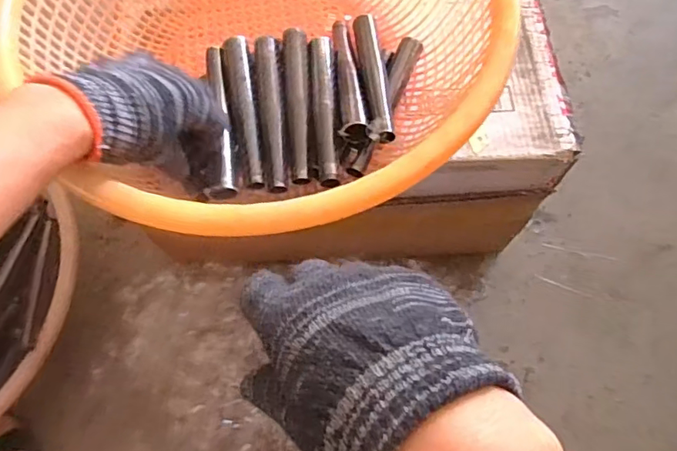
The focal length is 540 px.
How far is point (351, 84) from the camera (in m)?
0.487
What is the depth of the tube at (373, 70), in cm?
48.6
